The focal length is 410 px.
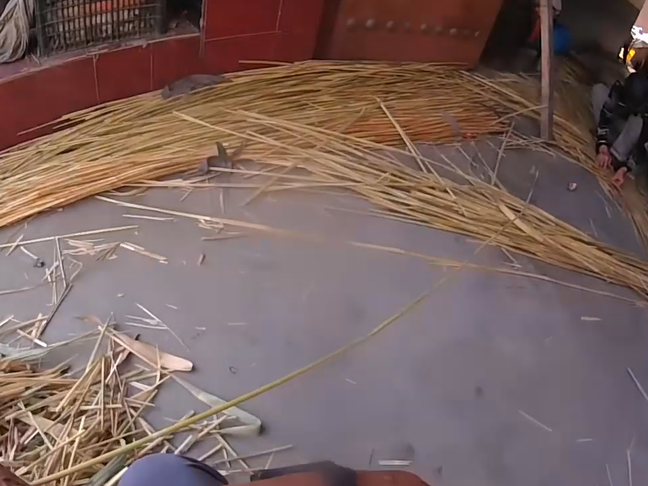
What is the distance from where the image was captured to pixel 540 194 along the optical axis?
1.406 metres

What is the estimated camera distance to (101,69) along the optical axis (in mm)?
1024

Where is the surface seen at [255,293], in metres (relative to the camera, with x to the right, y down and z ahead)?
(-0.156, 0.114, 0.924)

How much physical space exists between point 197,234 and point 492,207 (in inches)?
34.46

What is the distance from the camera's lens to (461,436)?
2.606ft

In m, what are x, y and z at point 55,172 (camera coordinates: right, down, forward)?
(-0.755, -0.200, 0.966)

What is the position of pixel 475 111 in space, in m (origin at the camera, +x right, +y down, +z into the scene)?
(0.642, -0.557, 1.598)

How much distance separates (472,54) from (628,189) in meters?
1.022

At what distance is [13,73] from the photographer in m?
0.866

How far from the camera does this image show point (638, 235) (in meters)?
1.314

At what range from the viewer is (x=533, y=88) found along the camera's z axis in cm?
203.2

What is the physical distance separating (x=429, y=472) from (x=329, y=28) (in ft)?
4.928

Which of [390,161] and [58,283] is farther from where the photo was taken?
[390,161]

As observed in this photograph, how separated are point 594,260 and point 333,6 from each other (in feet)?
4.329

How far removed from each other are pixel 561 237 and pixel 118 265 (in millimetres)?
1313

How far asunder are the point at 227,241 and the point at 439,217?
0.627m

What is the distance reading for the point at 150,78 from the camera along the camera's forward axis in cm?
115.5

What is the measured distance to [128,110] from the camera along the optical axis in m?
1.129

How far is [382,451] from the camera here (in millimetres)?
752
